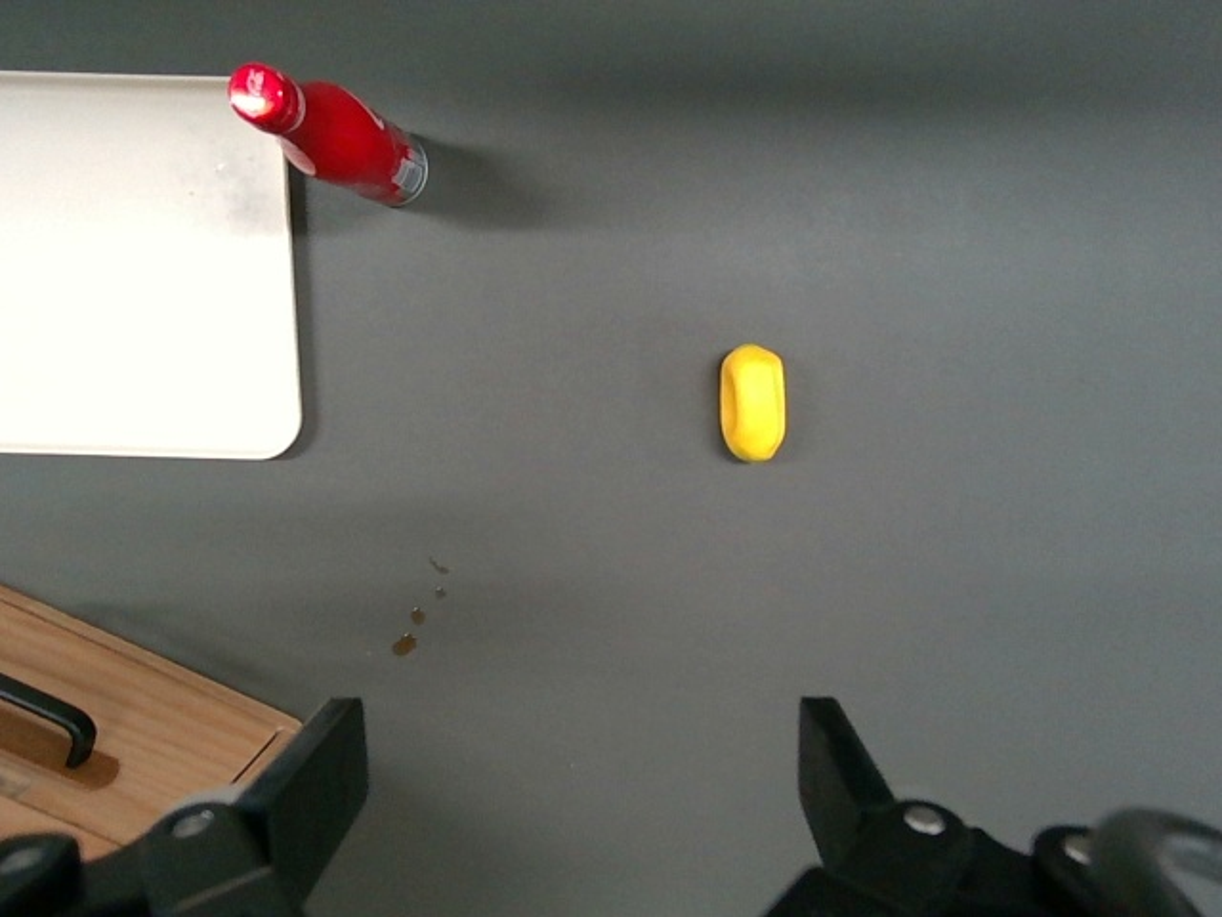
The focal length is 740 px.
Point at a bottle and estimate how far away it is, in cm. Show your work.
Position in the image: (329, 132)
Endpoints: (300, 169), (352, 96)
Apparent size = √((352 - 300)² + (169 - 96)²) = 90 px
Physical size ≈ 5.0 cm
Distance = focal length · physical size / apparent size = 740 · 5.0 / 90 = 41.1 cm
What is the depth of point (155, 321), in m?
0.532
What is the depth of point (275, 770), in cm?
11.3
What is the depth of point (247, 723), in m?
0.560
